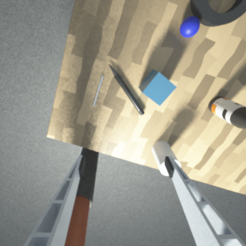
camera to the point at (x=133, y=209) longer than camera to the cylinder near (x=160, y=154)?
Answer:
Yes
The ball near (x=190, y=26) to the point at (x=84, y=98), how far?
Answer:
269 millimeters
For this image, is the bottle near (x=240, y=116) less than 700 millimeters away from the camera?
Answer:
Yes
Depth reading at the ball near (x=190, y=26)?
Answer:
301 millimeters
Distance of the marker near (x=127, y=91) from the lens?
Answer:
367 millimeters
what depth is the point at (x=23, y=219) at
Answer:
1687 millimeters
